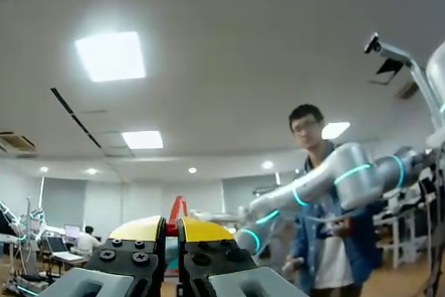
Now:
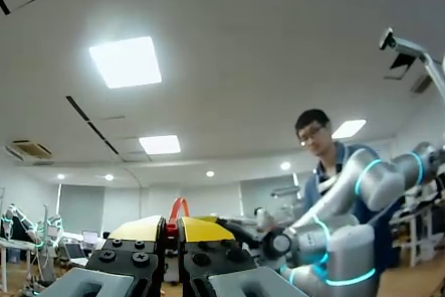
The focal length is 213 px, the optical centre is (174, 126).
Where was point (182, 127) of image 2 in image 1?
[165, 124]
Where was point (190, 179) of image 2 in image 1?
[172, 175]
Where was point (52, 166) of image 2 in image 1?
[36, 159]
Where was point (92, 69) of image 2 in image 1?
[78, 63]
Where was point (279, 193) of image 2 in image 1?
[261, 192]
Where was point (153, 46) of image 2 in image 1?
[139, 42]
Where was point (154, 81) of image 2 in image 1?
[138, 76]
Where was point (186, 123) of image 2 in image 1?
[169, 119]
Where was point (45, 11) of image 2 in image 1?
[35, 2]
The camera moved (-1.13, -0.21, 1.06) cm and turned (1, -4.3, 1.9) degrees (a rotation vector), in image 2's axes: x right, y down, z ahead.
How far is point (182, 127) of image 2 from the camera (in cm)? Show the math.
Same point in image 1: (165, 124)
Lens distortion: small
With the camera's turn undone = (165, 124) rotated by (-1, 4.3, -1.9) degrees = (181, 128)
Shift in x = 181 - 182 = -1 px, too small to triangulate
Estimated depth ≈ 304.7 cm
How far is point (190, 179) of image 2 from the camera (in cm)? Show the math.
Same point in image 1: (172, 175)
Lens distortion: small
With the camera's turn undone = (172, 175) rotated by (-1, 4.3, -1.9) degrees = (190, 179)
Shift in x = 190 - 190 = 0 px, too small to triangulate
Estimated depth ≈ 497.1 cm
